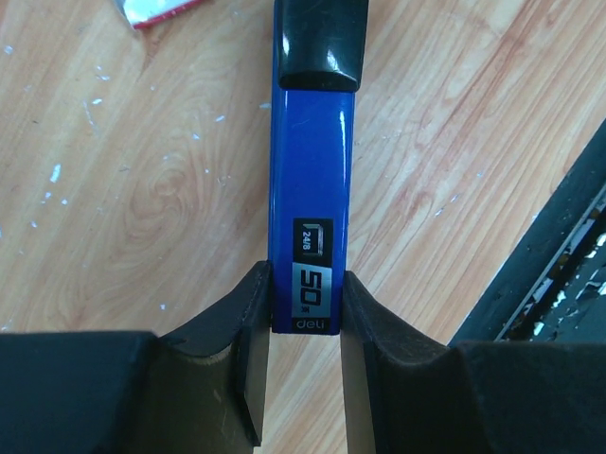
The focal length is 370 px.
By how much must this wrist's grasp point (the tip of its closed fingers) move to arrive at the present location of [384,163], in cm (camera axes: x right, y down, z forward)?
(3.8, -5.1, 3.0)

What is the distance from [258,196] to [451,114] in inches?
3.98

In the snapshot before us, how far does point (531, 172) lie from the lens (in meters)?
0.186

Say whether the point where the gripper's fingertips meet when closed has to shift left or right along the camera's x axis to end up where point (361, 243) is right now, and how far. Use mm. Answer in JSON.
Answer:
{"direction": "right", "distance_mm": 27}

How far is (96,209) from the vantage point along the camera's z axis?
172mm

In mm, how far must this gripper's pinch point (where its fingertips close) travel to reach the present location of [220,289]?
56

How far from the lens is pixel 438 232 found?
18.7 centimetres

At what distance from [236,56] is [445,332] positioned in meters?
0.173

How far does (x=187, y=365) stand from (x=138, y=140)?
0.159 metres

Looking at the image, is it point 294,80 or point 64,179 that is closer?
point 294,80

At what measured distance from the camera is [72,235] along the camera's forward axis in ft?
0.568

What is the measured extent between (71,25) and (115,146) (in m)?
0.053

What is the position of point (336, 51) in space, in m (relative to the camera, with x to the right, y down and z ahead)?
(0.008, -0.053, 0.109)

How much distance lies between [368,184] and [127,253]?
121 millimetres

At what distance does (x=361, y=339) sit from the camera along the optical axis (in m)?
0.080

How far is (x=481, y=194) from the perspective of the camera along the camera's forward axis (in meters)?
0.186

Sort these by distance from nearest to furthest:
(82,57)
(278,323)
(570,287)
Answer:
(278,323) < (82,57) < (570,287)

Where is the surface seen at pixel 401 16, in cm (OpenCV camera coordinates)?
(4.2, -9.8, 16.8)

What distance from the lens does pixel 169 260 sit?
0.587 ft

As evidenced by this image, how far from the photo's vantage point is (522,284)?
0.216 m

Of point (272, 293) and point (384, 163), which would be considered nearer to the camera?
point (272, 293)

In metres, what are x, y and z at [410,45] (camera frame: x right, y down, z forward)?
(0.047, -0.086, 0.171)

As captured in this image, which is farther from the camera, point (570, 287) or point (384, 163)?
point (570, 287)

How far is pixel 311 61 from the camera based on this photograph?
4.29 inches

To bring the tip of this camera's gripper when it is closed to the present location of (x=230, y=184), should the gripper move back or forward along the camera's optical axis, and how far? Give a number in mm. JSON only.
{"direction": "forward", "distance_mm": 26}

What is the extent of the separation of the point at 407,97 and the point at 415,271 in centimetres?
8.6

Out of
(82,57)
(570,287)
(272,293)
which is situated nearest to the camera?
(272,293)
